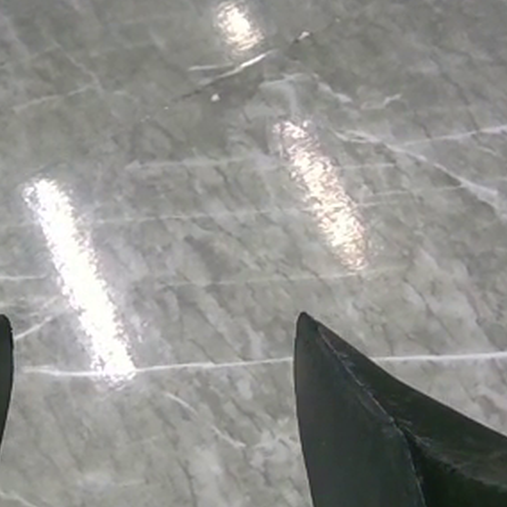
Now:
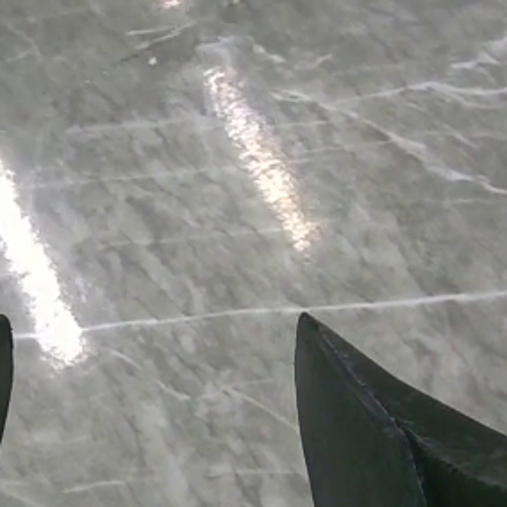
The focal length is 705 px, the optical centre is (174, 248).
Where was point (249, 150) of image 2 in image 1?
[312, 192]
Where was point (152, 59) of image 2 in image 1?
[215, 96]
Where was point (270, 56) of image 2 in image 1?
[336, 95]
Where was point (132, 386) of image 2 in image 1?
[187, 430]
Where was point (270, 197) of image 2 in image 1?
[333, 241]
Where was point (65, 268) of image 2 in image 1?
[121, 306]
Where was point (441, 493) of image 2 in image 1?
on the gripper
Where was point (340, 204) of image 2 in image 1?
[406, 251]
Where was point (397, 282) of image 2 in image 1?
[465, 335]
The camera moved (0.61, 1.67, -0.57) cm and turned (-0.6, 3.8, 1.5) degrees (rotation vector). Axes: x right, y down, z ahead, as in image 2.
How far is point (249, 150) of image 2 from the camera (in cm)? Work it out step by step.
In image 1: (312, 192)
Lens distortion: small
Corrected for the turn = (312, 192) rotated by (0.6, -3.8, -1.5) degrees = (263, 182)
Shift in y = 182 - 150 = 32 px
Pixels from centre = 182 - 248 = -66 px
Depth = (focal length × move down - pixels from centre × move ahead) / shift = (705 × 1.67 - (-66) × (-0.57)) / 32 = (1177.35 - 37.62) / 32 = 1139.73 / 32 = 35.6 cm
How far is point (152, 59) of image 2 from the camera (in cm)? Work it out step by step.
In image 1: (215, 96)
Lens distortion: small
Corrected for the turn = (215, 96) rotated by (0.6, -3.8, -1.5) degrees = (164, 88)
Shift in y = 88 - 59 = 29 px
Pixels from centre = 88 - 248 = -160 px
Depth = (focal length × move down - pixels from centre × move ahead) / shift = (705 × 1.67 - (-160) × (-0.57)) / 29 = (1177.35 - 91.2) / 29 = 1086.15 / 29 = 37.5 cm
